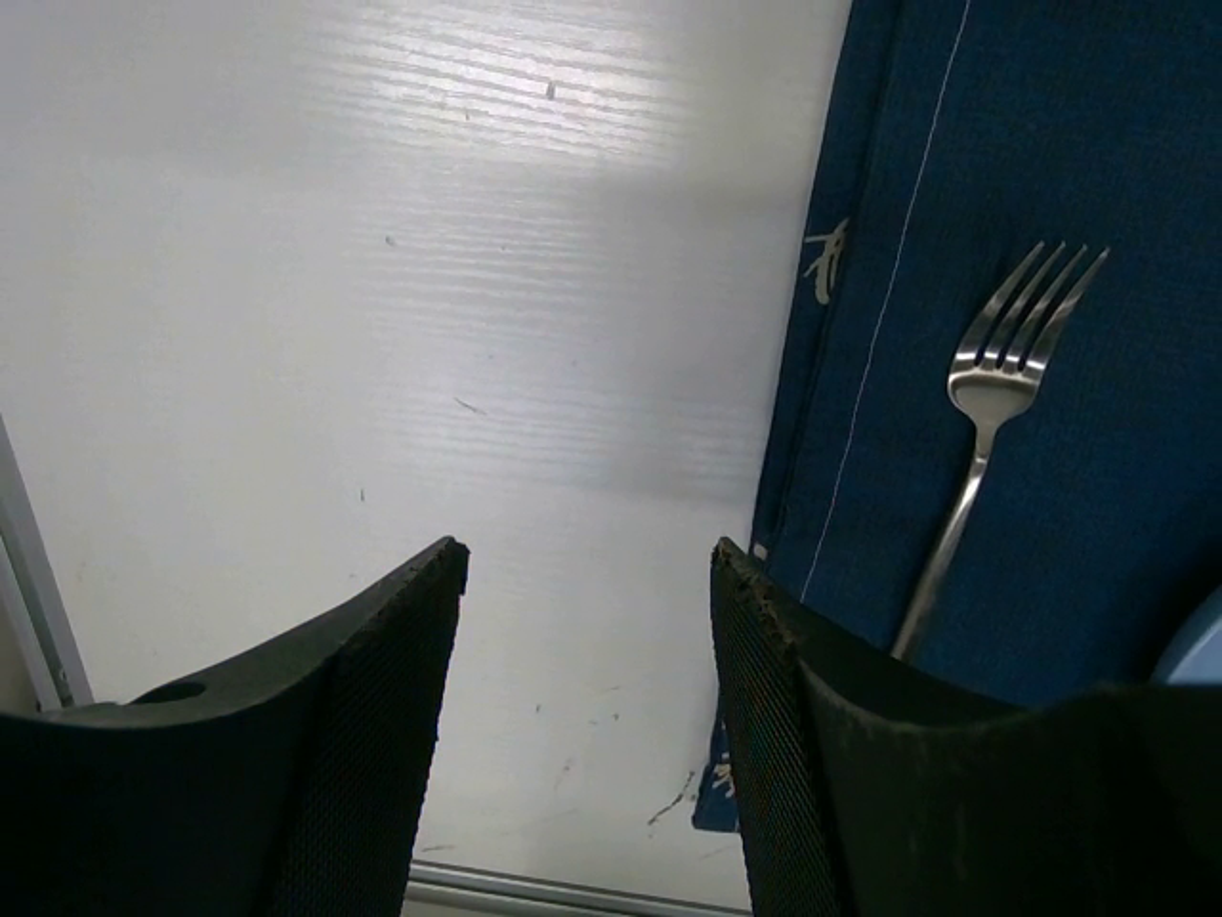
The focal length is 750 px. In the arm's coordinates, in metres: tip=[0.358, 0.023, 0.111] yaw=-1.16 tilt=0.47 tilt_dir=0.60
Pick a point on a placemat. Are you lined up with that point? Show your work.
Placemat: pixel (1070, 153)
Going straight down, the gripper lands at: (623, 388)
Gap right in the image ~ 0.117 m
Gap up in the image ~ 0.071 m
Image right, in the arm's axes = (cos(yaw), sin(yaw)) = (cos(-1.16), sin(-1.16)) = (0.399, -0.917)
Image up, in the arm's axes = (-sin(yaw), cos(yaw)) = (0.917, 0.399)
Move = gap right * image right + gap up * image up = 0.117 * (0.399, -0.917) + 0.071 * (0.917, 0.399) = (0.112, -0.079) m
Target = tip + move = (0.358, 0.023) + (0.112, -0.079) = (0.470, -0.056) m
Length of the move = sqrt(0.112**2 + (-0.079)**2) = 0.137 m
Lined up (within 0.02 m)? 0.137 >= 0.02, so no
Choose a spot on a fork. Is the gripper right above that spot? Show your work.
Fork: pixel (993, 383)
Going straight down, the gripper lands at: (623, 388)
Gap right in the image ~ 0.112 m
Gap up in the image ~ 0.008 m
Image right, in the arm's axes = (cos(yaw), sin(yaw)) = (cos(-1.16), sin(-1.16)) = (0.399, -0.917)
Image up, in the arm's axes = (-sin(yaw), cos(yaw)) = (0.917, 0.399)
Move = gap right * image right + gap up * image up = 0.112 * (0.399, -0.917) + 0.008 * (0.917, 0.399) = (0.052, -0.100) m
Target = tip + move = (0.358, 0.023) + (0.052, -0.100) = (0.410, -0.077) m
Length of the move = sqrt(0.052**2 + (-0.100)**2) = 0.113 m
Lined up (within 0.02 m)? 0.113 >= 0.02, so no
